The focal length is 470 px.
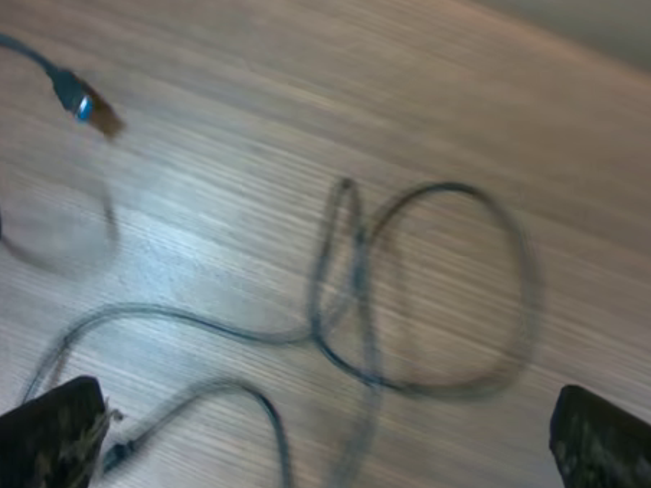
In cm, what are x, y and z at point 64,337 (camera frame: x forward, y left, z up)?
(22.6, 12.6, -4.5)

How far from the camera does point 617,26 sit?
25.0 cm

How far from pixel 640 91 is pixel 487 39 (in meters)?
0.09

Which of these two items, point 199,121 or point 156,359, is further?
point 199,121

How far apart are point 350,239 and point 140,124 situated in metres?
0.13

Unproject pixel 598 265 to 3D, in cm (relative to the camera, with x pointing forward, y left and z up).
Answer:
(23.2, -13.8, -1.1)

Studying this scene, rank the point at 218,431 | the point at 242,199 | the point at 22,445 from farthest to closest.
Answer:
1. the point at 242,199
2. the point at 218,431
3. the point at 22,445

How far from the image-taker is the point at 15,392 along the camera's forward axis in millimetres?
221

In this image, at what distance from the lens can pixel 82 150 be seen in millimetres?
244

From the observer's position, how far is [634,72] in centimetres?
25.2

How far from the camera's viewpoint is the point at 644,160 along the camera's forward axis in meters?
0.24

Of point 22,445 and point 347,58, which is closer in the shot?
point 22,445

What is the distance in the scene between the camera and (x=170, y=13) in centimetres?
25.8

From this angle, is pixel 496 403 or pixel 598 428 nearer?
pixel 598 428

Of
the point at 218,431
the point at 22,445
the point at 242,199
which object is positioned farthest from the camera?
the point at 242,199

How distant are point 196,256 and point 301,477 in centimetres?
11.5

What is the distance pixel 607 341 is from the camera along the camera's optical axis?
0.23 metres

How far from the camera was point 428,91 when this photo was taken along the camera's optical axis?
250mm

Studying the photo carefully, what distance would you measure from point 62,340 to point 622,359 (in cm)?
27.2

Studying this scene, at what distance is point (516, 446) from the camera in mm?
217

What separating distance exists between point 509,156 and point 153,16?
0.21 metres

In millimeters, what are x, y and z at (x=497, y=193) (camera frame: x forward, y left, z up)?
(239, -89, 26)
